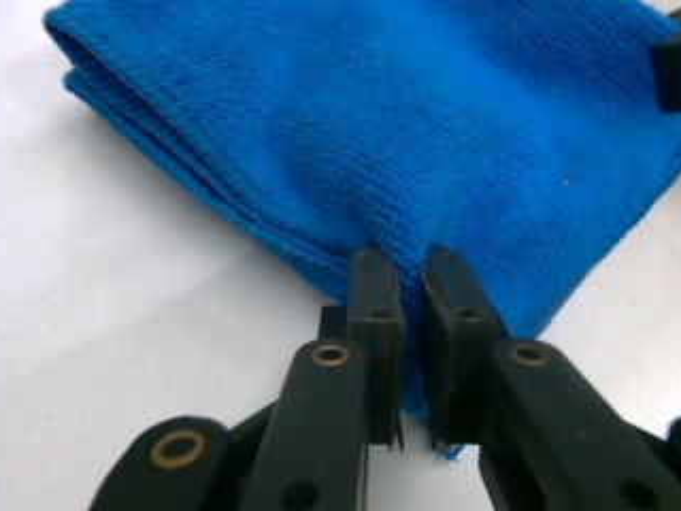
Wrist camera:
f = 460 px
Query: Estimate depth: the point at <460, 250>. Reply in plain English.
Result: 103 mm, roughly.
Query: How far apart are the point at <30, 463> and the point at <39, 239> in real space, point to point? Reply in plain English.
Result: 53 mm
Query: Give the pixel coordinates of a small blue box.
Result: This image doesn't seem to have a small blue box in it.
